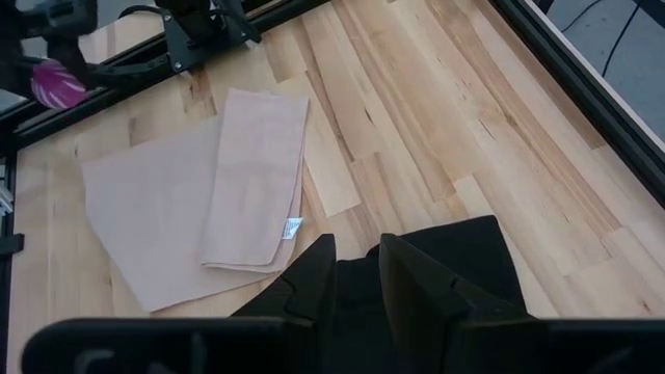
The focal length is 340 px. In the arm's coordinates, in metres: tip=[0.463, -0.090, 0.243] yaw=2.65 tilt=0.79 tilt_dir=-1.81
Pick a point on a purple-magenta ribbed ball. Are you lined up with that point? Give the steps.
Purple-magenta ribbed ball: at (52, 84)
Going straight down, the gripper lands at: (403, 304)
Offset right in the image ~ -0.353 m
Offset up in the image ~ 0.221 m
Image right, in the arm's axes = (cos(yaw), sin(yaw)) = (cos(2.65), sin(2.65)) = (-0.882, 0.472)
Image up, in the arm's axes = (-sin(yaw), cos(yaw)) = (-0.472, -0.882)
Move = offset right * image right + offset up * image up = -0.353 * (-0.882, 0.472) + 0.221 * (-0.472, -0.882) = (0.207, -0.362) m
Goal = tip + move = (0.463, -0.090) + (0.207, -0.362) = (0.670, -0.452) m
Distance to move = sqrt(0.207**2 + (-0.362)**2) = 0.417 m
Lined up (within 0.02 m)? 0.417 >= 0.02, so no
